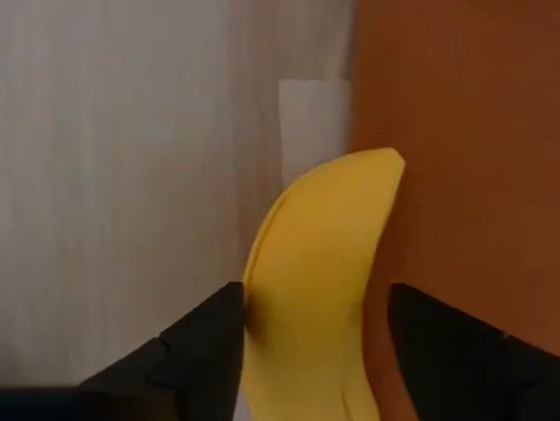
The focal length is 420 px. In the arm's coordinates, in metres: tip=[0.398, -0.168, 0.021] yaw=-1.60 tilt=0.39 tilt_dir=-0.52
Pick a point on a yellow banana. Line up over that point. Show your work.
Yellow banana: pixel (317, 257)
Going straight down, the gripper lands at: (319, 307)
Gap right in the picture ≈ -0.002 m
Gap up in the picture ≈ 0.014 m
Picture right, in the arm's axes = (cos(yaw), sin(yaw)) = (cos(-1.60), sin(-1.60)) = (-0.029, -1.000)
Picture up, in the arm's axes = (-sin(yaw), cos(yaw)) = (1.000, -0.029)
Move = gap right * picture right + gap up * picture up = -0.002 * (-0.029, -1.000) + 0.014 * (1.000, -0.029) = (0.014, 0.002) m
Goal = tip + move = (0.398, -0.168) + (0.014, 0.002) = (0.412, -0.166) m
Distance to move = sqrt(0.014^2 + 0.002^2) = 0.014 m
Already lined up (within 0.02 m)? 0.014 < 0.02, so yes
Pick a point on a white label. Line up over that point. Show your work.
White label: pixel (317, 104)
Going straight down, the gripper lands at: (319, 307)
Gap right in the picture ≈ 0.004 m
Gap up in the picture ≈ 0.057 m
Picture right, in the arm's axes = (cos(yaw), sin(yaw)) = (cos(-1.60), sin(-1.60)) = (-0.029, -1.000)
Picture up, in the arm's axes = (-sin(yaw), cos(yaw)) = (1.000, -0.029)
Move = gap right * picture right + gap up * picture up = 0.004 * (-0.029, -1.000) + 0.057 * (1.000, -0.029) = (0.057, -0.006) m
Goal = tip + move = (0.398, -0.168) + (0.057, -0.006) = (0.455, -0.174) m
Distance to move = sqrt(0.057^2 + (-0.006)^2) = 0.057 m
Already lined up (within 0.02 m)? 0.057 >= 0.02, so no
